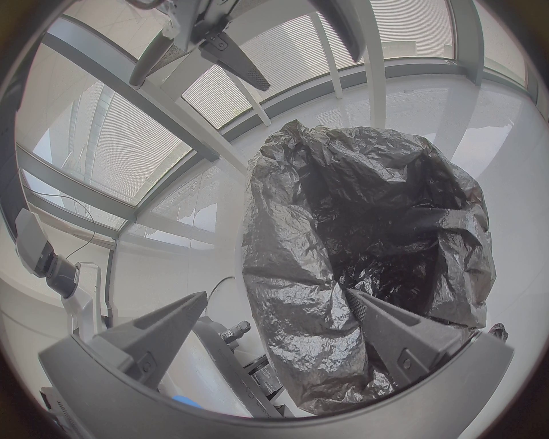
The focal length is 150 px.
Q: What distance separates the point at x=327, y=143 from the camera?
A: Its depth is about 0.128 meters.
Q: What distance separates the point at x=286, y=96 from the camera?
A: Its depth is about 0.529 meters.
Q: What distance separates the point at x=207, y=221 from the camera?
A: Its depth is about 0.590 meters.
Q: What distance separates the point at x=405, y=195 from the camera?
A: Its depth is about 0.108 meters.
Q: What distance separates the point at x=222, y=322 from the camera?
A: Its depth is about 0.402 meters.
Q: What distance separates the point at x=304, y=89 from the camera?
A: Its depth is about 0.491 meters.
